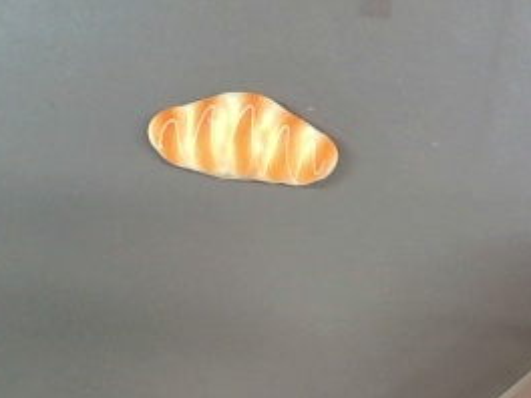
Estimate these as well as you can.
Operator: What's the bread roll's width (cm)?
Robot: 6.1 centimetres
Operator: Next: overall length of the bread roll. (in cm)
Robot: 13.5 centimetres
